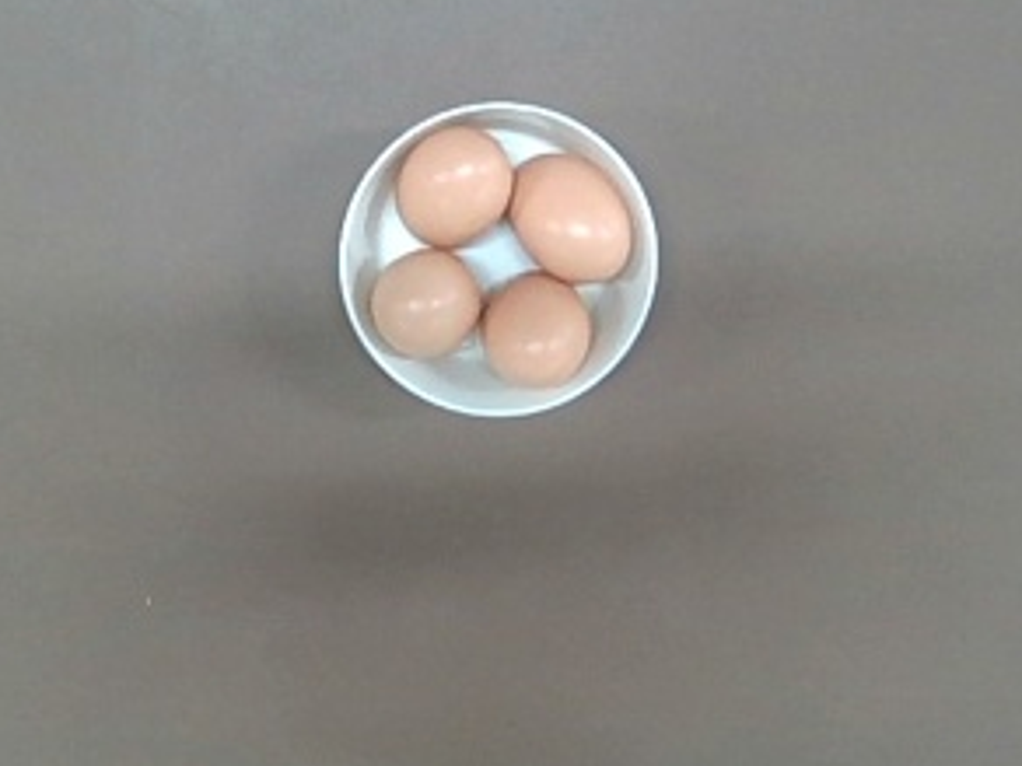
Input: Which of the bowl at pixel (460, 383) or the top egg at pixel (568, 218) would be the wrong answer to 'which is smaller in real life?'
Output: the bowl
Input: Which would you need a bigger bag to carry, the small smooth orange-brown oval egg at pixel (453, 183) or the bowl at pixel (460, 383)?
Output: the bowl
